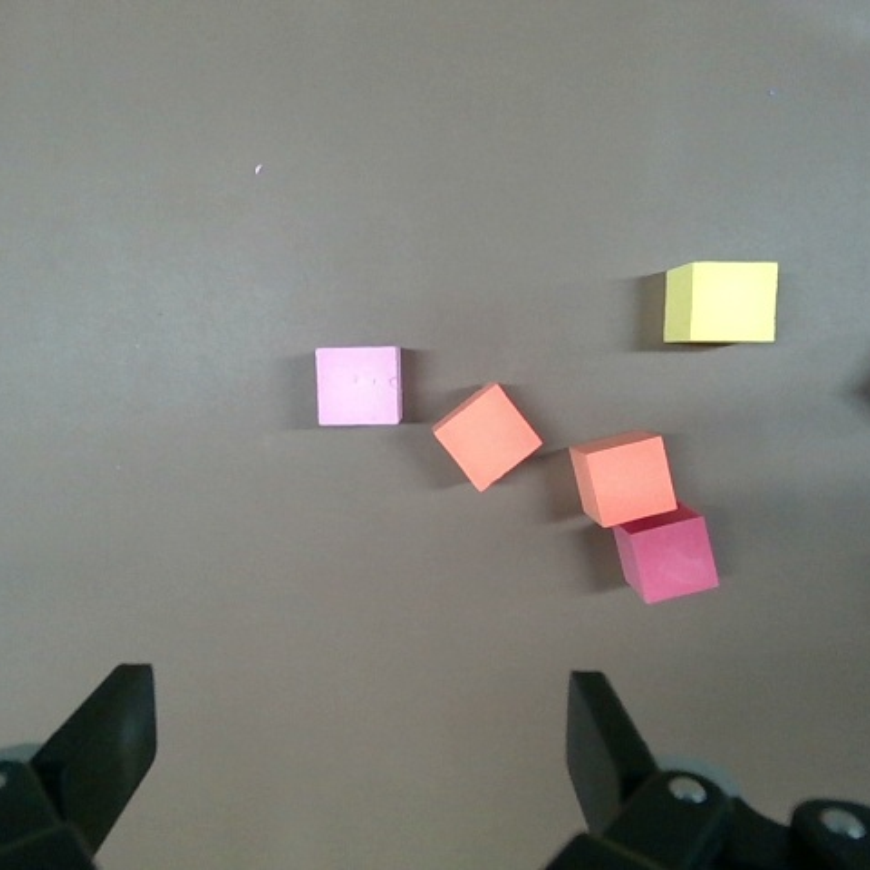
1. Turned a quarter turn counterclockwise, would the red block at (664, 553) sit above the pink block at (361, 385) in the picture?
Yes.
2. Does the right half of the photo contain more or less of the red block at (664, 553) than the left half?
More.
